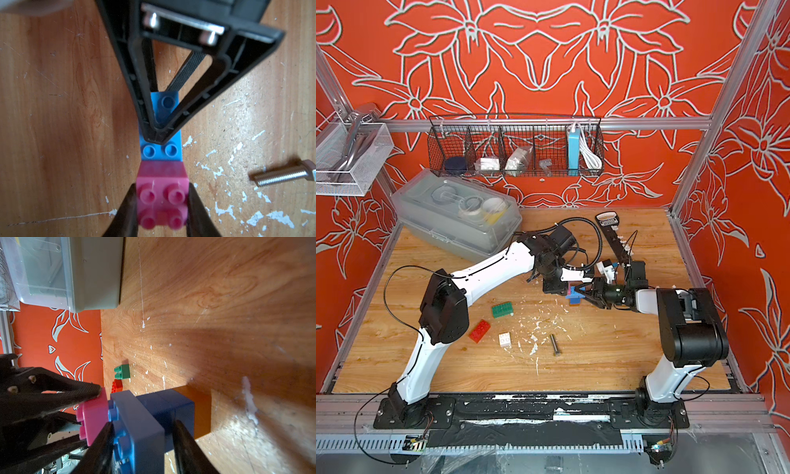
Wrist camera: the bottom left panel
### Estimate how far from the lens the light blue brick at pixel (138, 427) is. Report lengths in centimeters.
Maybe 8 centimeters.

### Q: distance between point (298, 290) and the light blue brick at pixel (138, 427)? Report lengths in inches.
About 4 inches apart.

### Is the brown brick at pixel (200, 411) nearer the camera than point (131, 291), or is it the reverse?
The brown brick at pixel (200, 411).

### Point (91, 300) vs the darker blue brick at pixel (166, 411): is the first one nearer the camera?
No

